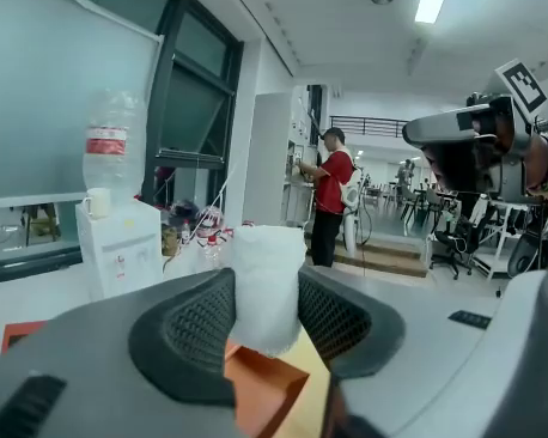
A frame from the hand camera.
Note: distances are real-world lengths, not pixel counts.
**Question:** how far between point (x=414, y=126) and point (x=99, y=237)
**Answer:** The vector from point (x=414, y=126) to point (x=99, y=237) has a length of 2.7 ft.

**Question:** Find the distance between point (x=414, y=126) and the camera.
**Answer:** From the lens, point (x=414, y=126) is about 0.5 ft away.

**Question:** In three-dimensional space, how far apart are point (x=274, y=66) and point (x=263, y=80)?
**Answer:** Measured in 3D, the distance from point (x=274, y=66) to point (x=263, y=80) is 1.5 ft.

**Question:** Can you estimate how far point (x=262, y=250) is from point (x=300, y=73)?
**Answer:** Between point (x=300, y=73) and point (x=262, y=250), the distance is 11.0 ft.

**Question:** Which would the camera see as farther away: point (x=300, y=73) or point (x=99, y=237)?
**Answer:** In terms of distance to the camera, between point (x=300, y=73) and point (x=99, y=237) the larger belongs to point (x=300, y=73).

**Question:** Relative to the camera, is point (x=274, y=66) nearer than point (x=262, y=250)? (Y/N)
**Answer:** N

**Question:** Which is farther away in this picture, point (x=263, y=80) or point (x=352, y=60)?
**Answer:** Of point (x=263, y=80) and point (x=352, y=60), the one farther from the camera is point (x=352, y=60).

